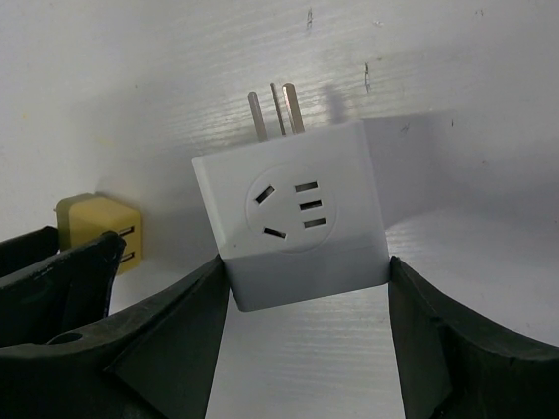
To list the white cube socket adapter near [292, 206] ahead of the yellow plug near [86, 216] when naming things across the image from one edge to the other, which edge, left or right, do you begin at?
1: left 2: right
2
After exchanging the two side halves of this picture, would the right half contain the yellow plug near [86, 216]?
1: no 2: yes
2
A rangefinder aimed at the yellow plug near [86, 216] accidentally measured the white cube socket adapter near [292, 206] instead. Is the resulting reading for the yellow plug near [86, 216] too low or too high?
1: too high 2: too low
2
